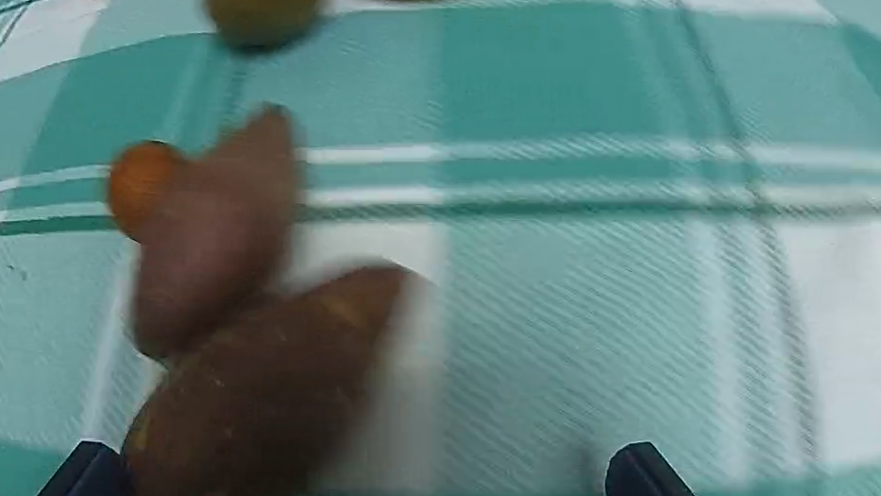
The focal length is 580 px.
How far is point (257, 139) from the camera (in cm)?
15.4
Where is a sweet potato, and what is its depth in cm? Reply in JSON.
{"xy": [239, 425], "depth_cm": 11.3}
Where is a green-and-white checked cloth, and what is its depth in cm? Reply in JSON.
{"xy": [717, 174], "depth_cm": 15.3}
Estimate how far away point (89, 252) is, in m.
0.183
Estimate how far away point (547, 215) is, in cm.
15.8
